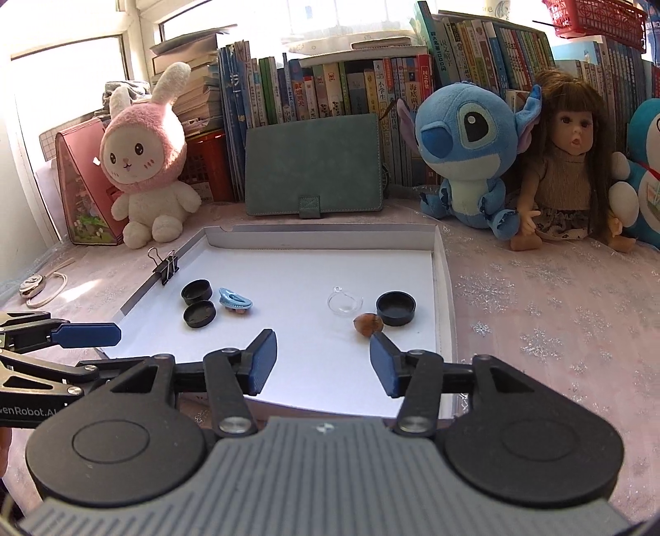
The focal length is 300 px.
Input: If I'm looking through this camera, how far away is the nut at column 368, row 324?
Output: 0.235 m
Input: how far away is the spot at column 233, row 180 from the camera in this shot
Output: 0.541 m
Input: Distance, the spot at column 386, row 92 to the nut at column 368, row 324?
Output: 0.378 m
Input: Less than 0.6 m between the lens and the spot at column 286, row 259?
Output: Yes
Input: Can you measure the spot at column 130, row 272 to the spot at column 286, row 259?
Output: 0.239 m
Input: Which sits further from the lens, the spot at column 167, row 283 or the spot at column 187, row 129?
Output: The spot at column 187, row 129
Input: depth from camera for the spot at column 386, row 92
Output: 0.429 m
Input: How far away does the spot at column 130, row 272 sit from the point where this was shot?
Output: 0.382 m
